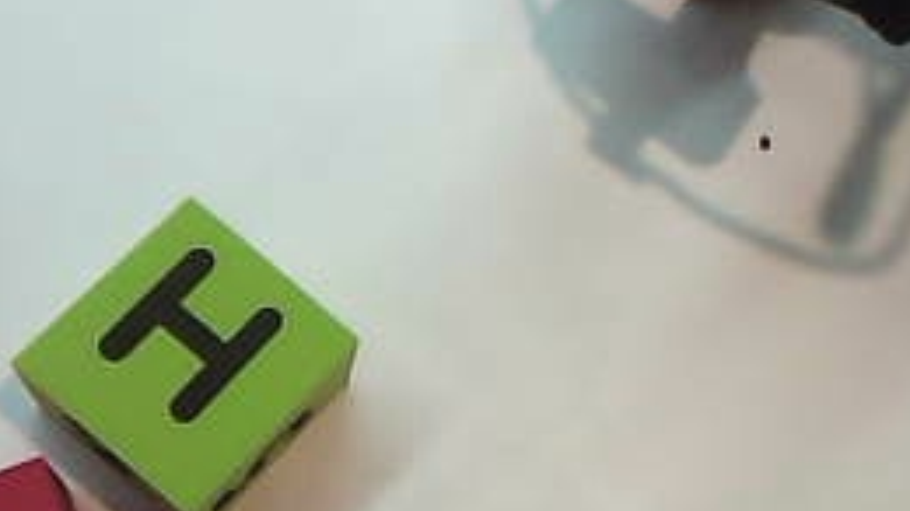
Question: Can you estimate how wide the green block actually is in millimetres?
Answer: about 52 mm

